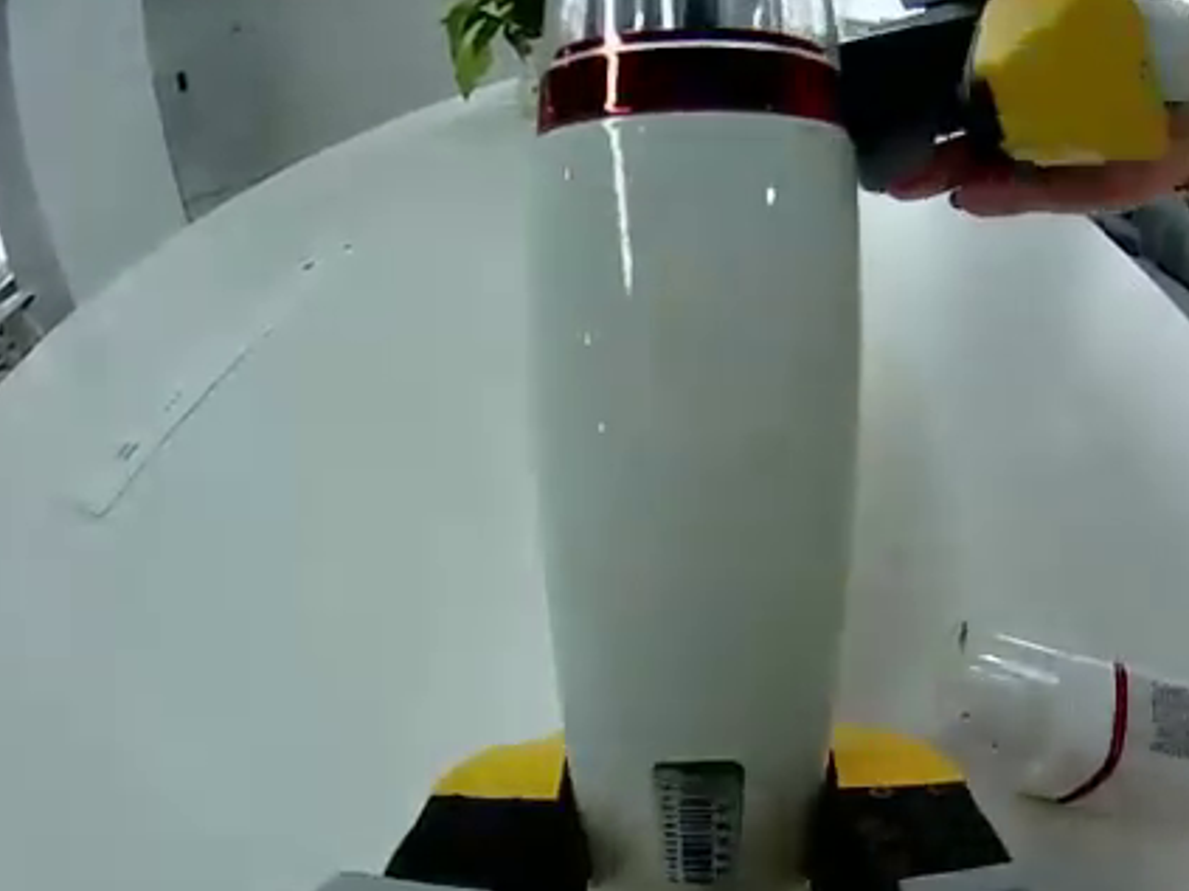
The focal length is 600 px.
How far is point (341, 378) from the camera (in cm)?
24.2
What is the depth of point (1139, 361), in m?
0.236
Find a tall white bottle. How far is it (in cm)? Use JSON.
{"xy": [695, 254], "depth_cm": 5.5}
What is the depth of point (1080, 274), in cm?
31.1
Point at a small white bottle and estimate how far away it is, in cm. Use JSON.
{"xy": [1063, 726], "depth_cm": 9.3}
